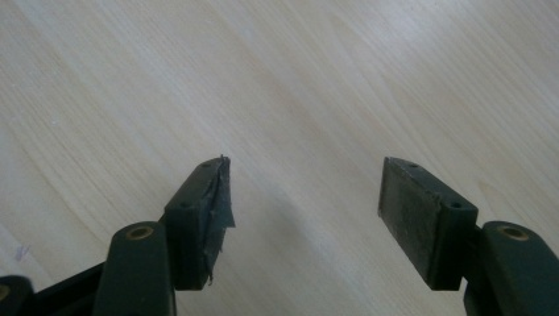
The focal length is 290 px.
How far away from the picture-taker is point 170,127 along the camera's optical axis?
139 millimetres

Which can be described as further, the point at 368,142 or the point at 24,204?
the point at 368,142

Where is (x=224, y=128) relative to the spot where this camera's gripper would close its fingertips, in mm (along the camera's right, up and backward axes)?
(-36, 21, -33)

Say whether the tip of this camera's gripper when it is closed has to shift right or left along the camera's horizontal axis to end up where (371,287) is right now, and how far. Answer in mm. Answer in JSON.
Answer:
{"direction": "right", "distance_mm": 38}

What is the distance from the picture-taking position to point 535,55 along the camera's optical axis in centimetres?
20.1

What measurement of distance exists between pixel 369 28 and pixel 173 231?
0.538ft

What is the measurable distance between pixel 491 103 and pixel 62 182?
0.241 metres

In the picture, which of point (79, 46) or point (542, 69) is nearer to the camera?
point (79, 46)

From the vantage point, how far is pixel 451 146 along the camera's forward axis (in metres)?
0.169

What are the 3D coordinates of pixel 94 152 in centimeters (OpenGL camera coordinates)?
(-8.4, 0.3, -12.9)

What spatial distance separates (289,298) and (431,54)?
167 mm

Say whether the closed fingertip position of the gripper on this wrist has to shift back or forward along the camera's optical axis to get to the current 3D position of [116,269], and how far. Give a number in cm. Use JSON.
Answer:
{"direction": "back", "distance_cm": 5.7}

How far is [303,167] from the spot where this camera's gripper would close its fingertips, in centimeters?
3.9

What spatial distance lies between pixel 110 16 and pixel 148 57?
28 mm

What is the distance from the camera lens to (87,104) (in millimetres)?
133

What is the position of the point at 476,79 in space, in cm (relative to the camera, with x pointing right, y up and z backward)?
(12.7, 5.0, -18.3)

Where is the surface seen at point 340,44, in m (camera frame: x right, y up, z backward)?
(0.036, 0.067, -0.168)

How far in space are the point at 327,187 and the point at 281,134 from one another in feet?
0.122

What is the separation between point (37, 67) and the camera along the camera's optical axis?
13.1 centimetres

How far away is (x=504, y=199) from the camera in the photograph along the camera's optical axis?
0.170 meters

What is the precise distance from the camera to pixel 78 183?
0.411 ft

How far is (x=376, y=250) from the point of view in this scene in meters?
0.151

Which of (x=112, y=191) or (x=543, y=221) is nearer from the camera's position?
(x=112, y=191)

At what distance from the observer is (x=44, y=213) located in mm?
120

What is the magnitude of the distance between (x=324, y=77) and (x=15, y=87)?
0.489 feet
